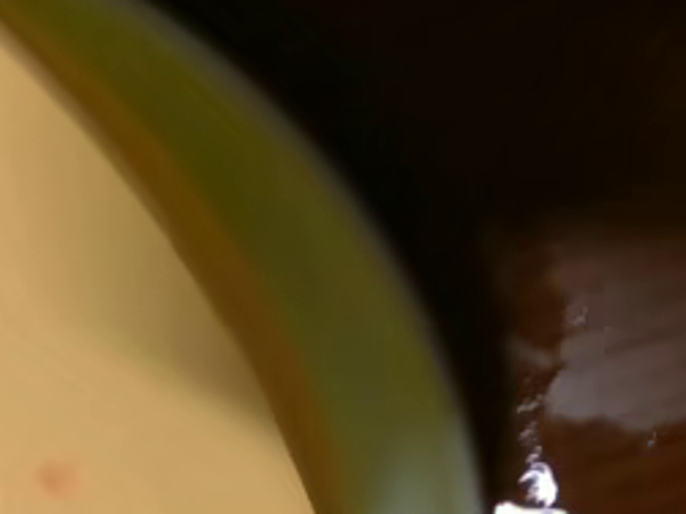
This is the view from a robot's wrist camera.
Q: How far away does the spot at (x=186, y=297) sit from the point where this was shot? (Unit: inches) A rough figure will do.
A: Maybe 5 in.
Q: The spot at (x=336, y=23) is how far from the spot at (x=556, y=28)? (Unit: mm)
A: Somewhere around 30 mm.
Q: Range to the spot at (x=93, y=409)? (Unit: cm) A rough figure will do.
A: Looks like 12 cm.
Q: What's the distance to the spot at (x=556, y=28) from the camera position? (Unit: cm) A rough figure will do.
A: 12 cm from the camera.
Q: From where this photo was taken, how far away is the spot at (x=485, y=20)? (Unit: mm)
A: About 118 mm.
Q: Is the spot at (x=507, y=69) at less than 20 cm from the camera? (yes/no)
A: Yes
